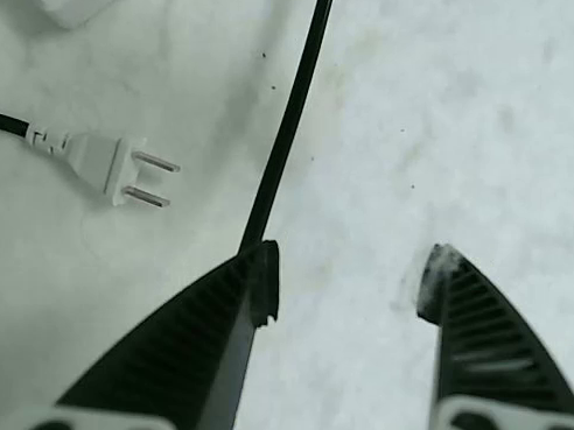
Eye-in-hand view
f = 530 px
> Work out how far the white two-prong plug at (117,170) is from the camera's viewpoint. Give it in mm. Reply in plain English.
From the lens, the white two-prong plug at (117,170) is about 188 mm away.
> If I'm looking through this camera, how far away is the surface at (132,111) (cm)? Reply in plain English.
From the viewpoint of this photo, the surface at (132,111) is 18.7 cm away.
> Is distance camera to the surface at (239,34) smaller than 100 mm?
no
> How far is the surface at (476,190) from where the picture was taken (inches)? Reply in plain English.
The z-distance from the camera to the surface at (476,190) is 7.5 in.
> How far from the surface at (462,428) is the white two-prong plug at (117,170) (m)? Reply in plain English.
The white two-prong plug at (117,170) and the surface at (462,428) are 0.147 m apart.
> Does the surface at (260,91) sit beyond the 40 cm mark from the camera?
no
